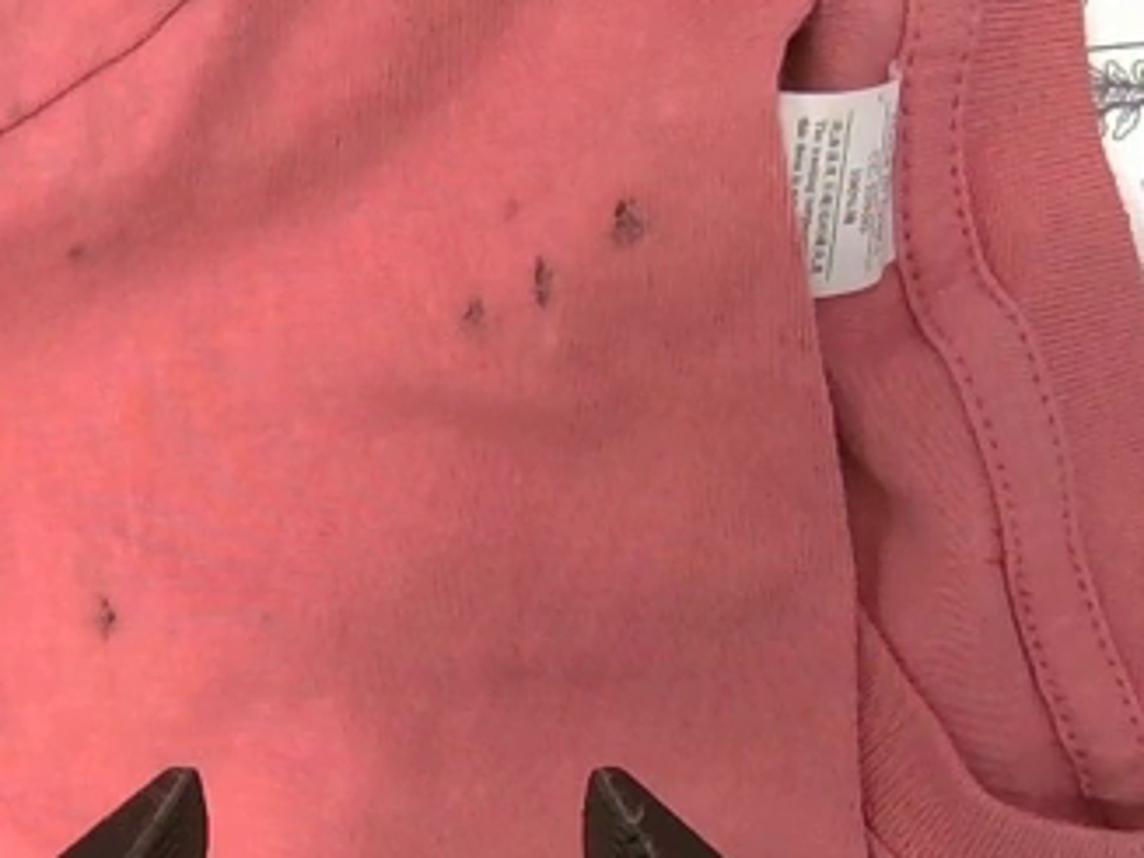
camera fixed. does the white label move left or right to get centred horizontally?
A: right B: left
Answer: B: left
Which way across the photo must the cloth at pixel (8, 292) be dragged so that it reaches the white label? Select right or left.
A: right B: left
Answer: A: right
